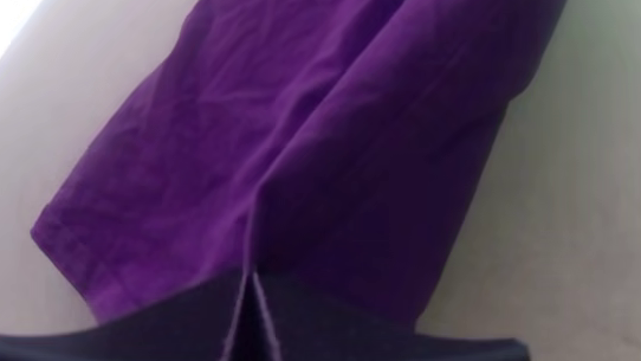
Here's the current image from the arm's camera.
<question>Could you check if the point at x=260, y=5 is closer to the camera than 40 centimetres?</question>
<answer>yep</answer>
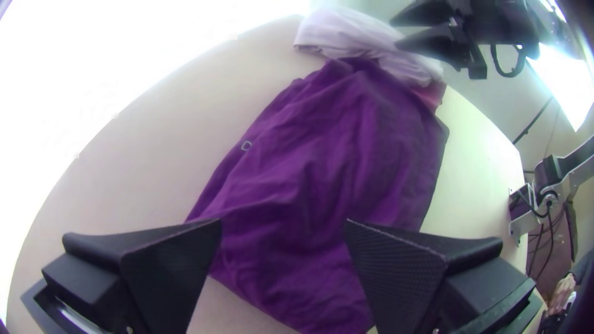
<question>Could you check if the point at x=419, y=130 is closer to the camera than 9 centimetres?</question>
<answer>nope</answer>
